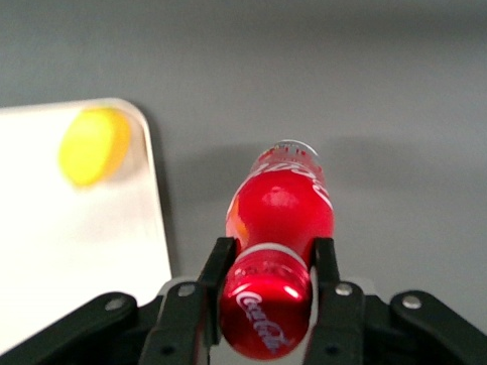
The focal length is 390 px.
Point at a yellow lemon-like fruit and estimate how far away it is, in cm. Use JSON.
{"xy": [95, 142], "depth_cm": 33.6}
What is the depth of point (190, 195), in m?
0.403
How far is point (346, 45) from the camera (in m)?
0.389
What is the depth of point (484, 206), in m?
0.418
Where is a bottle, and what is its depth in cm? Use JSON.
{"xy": [281, 206], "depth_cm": 15.6}
